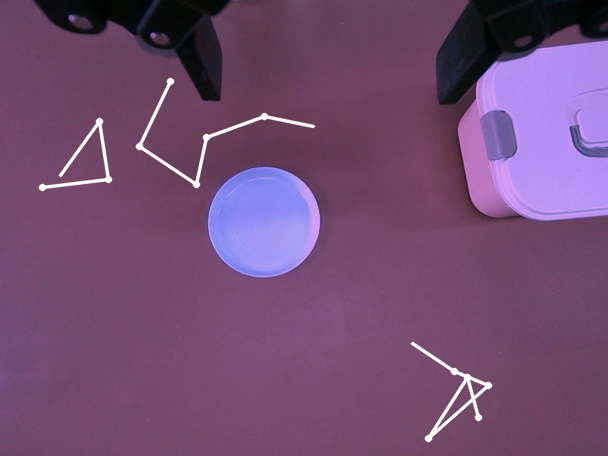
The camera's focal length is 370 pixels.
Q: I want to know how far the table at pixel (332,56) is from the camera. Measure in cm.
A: 66.6 cm
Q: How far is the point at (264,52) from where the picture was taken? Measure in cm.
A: 66.6 cm
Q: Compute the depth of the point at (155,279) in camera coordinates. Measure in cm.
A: 60.4 cm
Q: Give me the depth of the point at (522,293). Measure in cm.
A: 60.2 cm
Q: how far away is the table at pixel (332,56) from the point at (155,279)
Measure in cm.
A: 50.0 cm
